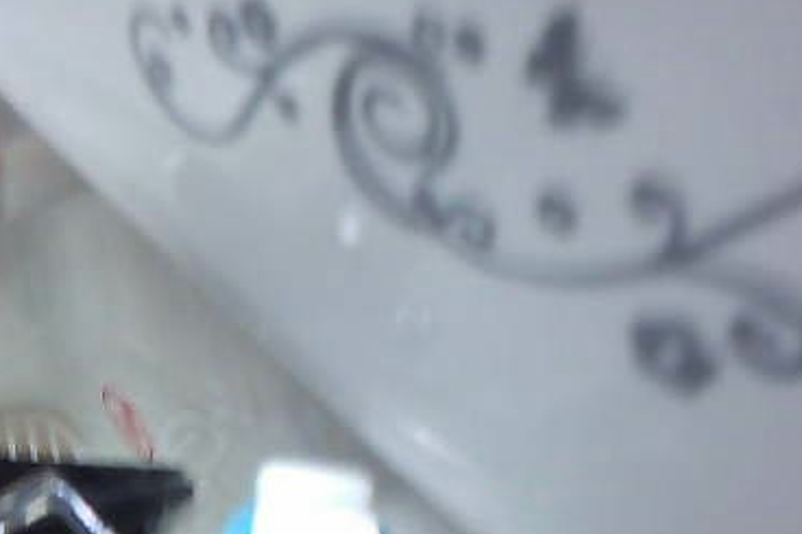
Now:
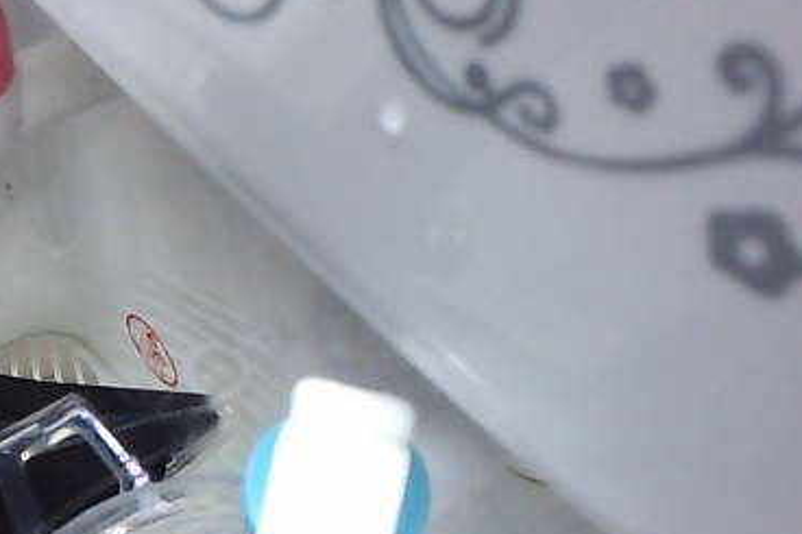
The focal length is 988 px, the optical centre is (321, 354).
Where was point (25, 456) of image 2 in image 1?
out of view
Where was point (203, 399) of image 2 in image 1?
[177, 476]
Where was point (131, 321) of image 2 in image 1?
[107, 395]
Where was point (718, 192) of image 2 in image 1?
[634, 304]
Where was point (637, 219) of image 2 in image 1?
[569, 325]
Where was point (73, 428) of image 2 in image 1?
[49, 507]
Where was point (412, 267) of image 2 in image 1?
[373, 361]
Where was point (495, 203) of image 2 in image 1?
[445, 307]
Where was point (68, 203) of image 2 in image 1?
[46, 283]
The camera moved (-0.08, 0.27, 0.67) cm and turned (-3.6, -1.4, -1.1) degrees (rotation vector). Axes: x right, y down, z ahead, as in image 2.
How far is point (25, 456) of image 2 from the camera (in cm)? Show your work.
Match in image 1: out of view, so can't triangulate
Depth ≈ 18.5 cm
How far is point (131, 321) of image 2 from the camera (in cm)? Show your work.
Match in image 1: (107, 395)
Lens distortion: small
Without the rotation = (107, 395) rotated by (3.6, 1.4, 1.1) degrees = (132, 329)
Parallax in y = 329 − 321 = 8 px, too small to triangulate
Depth ≈ 30.3 cm
